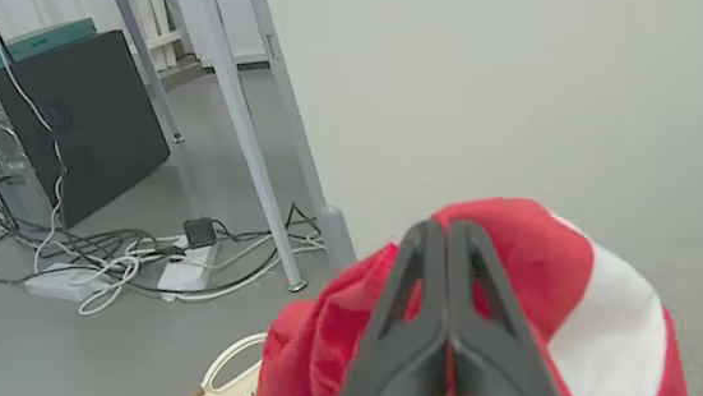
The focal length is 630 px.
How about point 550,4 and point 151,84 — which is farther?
point 151,84

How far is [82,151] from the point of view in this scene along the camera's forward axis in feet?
6.488

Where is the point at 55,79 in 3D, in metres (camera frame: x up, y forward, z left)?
(0.330, 1.896, 0.812)

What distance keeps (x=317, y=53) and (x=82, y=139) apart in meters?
1.334

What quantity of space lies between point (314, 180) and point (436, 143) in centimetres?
21.6

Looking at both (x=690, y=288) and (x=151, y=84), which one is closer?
(x=690, y=288)

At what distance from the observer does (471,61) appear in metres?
0.758

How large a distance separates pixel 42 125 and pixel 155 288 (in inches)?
28.29

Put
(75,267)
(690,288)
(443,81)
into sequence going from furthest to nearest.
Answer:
1. (75,267)
2. (443,81)
3. (690,288)

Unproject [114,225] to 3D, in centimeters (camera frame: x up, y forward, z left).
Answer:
(-7.8, 191.7, 66.1)

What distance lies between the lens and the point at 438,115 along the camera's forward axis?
817 millimetres

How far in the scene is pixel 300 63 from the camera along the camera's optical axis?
2.888ft

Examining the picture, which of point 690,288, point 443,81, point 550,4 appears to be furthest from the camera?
point 443,81

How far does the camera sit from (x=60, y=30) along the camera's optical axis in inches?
76.77

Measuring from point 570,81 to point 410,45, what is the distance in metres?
0.208

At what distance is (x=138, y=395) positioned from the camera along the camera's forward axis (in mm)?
1107

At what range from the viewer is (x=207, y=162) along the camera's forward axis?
2267 mm

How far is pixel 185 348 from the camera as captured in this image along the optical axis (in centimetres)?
120.6

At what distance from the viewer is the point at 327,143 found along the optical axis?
36.46 inches

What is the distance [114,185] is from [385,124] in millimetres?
1464

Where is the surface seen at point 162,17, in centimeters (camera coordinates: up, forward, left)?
(102.7, 376.9, 104.9)

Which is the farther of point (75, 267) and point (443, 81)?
point (75, 267)

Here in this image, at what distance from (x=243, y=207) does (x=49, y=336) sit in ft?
1.929
